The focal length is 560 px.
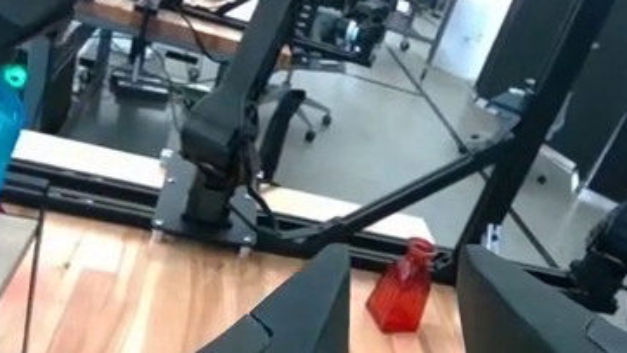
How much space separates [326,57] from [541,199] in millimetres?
2383

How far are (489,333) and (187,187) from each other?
2.356 ft

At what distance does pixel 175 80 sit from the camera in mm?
3009

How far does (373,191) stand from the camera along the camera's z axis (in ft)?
9.941

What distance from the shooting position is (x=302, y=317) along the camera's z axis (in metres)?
0.074

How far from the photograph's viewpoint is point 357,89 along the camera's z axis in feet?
15.250

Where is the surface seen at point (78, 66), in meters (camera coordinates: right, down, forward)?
(-1.093, -0.516, 2.720)

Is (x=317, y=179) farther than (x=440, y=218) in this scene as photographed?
Yes

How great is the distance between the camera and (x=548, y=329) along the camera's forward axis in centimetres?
6.9

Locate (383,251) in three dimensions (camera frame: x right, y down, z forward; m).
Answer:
(0.103, 0.109, 0.808)

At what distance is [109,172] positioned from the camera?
2.578ft

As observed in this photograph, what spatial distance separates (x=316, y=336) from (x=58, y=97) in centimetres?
228.2

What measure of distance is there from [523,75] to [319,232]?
4449 mm

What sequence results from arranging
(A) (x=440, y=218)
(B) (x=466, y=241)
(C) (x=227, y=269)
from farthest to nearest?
1. (A) (x=440, y=218)
2. (B) (x=466, y=241)
3. (C) (x=227, y=269)

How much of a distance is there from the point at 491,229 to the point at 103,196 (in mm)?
507

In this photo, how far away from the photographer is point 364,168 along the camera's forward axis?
3.251 m

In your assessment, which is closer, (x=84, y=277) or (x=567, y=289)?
(x=84, y=277)

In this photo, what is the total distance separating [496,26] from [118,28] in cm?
421.2

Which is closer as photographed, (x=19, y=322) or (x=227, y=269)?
(x=19, y=322)

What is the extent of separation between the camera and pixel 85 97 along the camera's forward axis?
8.745 ft

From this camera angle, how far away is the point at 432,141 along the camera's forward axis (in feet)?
13.272

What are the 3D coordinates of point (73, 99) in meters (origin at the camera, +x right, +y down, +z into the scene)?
(-1.049, -0.340, 2.556)

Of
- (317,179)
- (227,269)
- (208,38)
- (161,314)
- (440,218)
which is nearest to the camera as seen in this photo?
(161,314)
